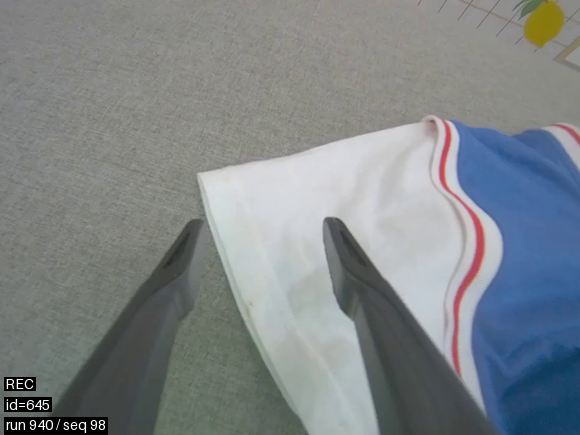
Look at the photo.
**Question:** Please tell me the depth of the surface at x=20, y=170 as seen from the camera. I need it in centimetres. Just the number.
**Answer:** 12.4

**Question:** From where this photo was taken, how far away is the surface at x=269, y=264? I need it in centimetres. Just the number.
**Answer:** 13.1

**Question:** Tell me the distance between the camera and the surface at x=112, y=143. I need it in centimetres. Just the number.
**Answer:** 13.8

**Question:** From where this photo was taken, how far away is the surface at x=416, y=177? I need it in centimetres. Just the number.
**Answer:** 16.3

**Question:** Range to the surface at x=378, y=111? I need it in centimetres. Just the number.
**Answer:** 18.5

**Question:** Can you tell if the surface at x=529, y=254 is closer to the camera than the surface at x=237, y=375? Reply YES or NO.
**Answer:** NO

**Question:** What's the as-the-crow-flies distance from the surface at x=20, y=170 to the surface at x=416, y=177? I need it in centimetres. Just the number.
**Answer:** 20.0

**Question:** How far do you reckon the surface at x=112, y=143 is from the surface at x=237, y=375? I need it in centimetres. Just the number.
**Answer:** 12.4

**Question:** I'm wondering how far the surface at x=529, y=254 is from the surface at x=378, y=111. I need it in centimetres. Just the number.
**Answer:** 11.1

